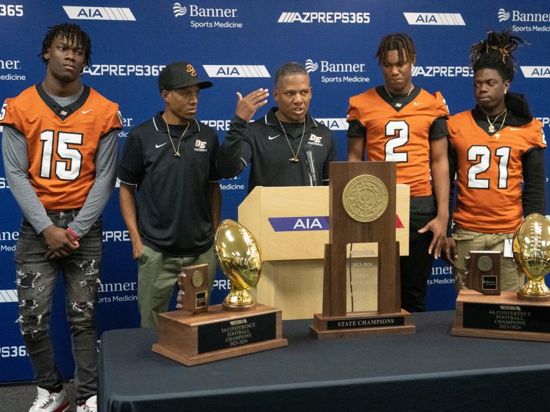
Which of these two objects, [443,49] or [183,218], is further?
[443,49]

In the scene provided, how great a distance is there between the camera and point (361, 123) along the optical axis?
2613mm

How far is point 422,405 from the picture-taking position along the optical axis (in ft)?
4.04

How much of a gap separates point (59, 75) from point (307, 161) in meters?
1.19

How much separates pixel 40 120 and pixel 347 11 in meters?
1.76

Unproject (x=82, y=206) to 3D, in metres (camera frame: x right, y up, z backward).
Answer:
(-0.78, 0.00, -2.47)

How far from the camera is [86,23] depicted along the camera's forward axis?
9.97 feet

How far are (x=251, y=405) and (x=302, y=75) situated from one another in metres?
1.58

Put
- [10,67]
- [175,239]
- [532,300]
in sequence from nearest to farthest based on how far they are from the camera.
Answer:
[532,300]
[175,239]
[10,67]

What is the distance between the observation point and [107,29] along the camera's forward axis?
3073 millimetres

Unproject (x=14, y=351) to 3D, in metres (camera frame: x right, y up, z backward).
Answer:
(-1.32, -0.74, -3.10)

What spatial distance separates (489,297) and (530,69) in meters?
2.36

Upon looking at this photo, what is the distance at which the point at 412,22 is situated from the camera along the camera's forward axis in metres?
3.38

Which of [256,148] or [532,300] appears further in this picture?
[256,148]

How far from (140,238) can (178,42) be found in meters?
1.20

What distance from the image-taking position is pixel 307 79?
246 cm

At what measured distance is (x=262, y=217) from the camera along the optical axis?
178 cm

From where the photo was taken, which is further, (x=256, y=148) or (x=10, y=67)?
(x=10, y=67)

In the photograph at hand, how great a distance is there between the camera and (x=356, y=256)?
1.73 meters

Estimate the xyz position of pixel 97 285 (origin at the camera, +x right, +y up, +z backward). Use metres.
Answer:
(-0.73, -0.33, -2.51)

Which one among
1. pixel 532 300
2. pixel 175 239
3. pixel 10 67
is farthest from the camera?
pixel 10 67

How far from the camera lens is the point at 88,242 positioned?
2.48 meters

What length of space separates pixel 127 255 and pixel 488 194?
5.91 ft
